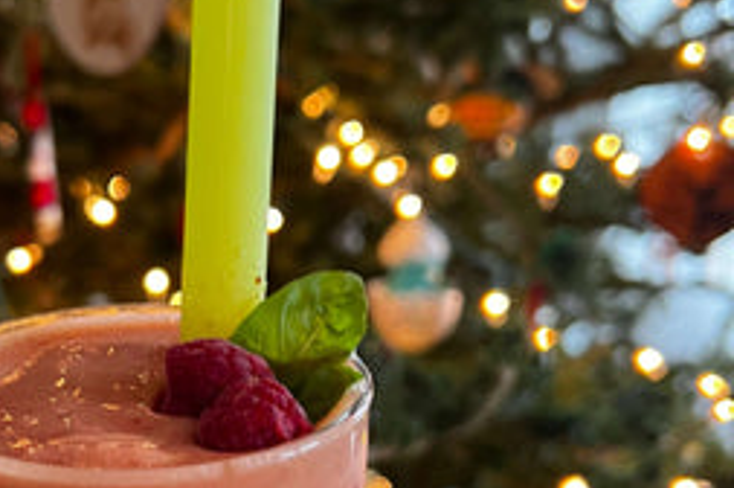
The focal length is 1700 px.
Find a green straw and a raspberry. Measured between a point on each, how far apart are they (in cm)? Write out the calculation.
Green straw: pixel (233, 103), depth ≈ 32.1 cm
Raspberry: pixel (204, 373), depth ≈ 31.5 cm
Offset across the image ≈ 5.1 cm
Depth offset = 32.1 - 31.5 = 0.6 cm
Total distance = √(offset across the image² + depth offset²) = √(5.1² + 0.6²) = 5.1 cm
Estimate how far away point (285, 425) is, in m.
0.31
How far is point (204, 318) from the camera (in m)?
0.33
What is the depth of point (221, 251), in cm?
32.6
